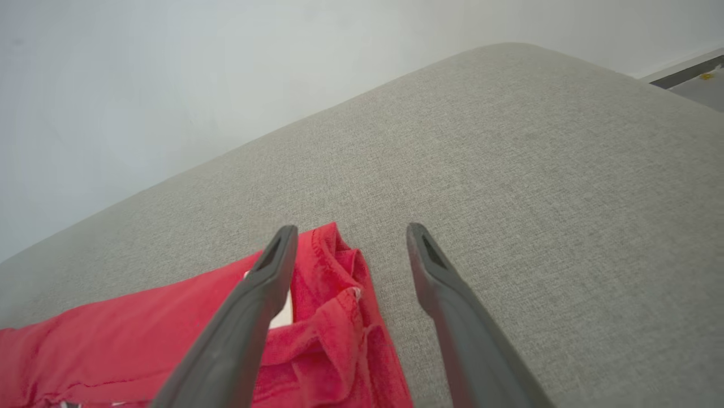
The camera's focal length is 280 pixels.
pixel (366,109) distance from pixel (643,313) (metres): 0.29
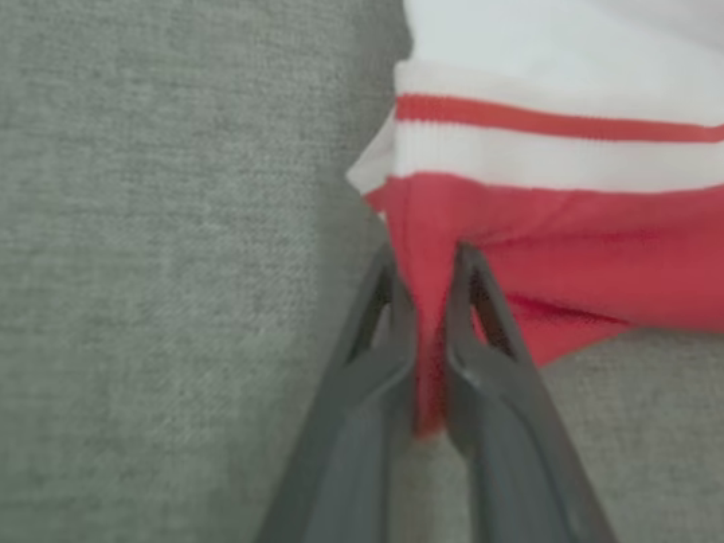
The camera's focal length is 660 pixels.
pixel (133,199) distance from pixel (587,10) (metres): 0.11
